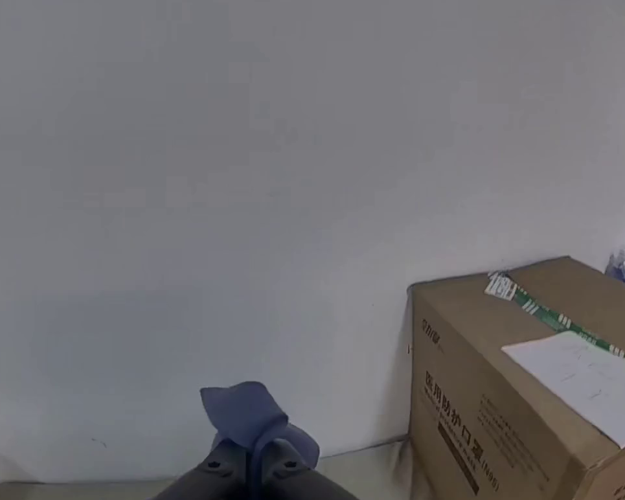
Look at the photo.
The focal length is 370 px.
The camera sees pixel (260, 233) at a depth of 31 in.
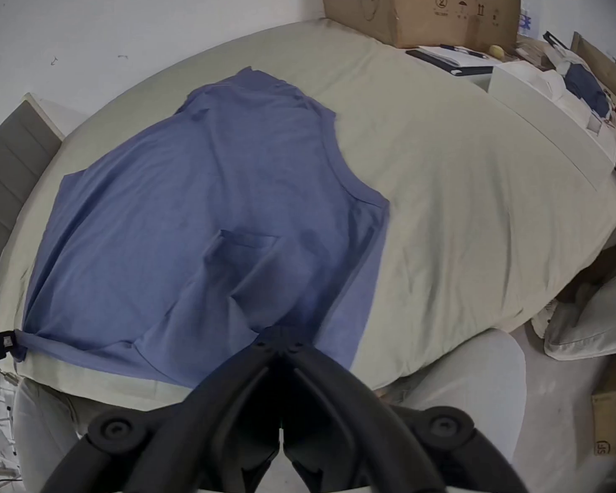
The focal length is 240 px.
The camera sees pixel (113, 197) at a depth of 11 in.
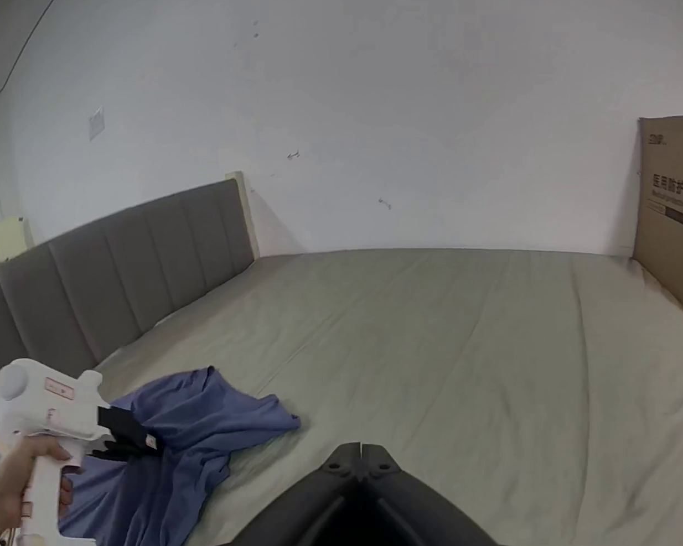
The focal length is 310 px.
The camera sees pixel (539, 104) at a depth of 31 in.
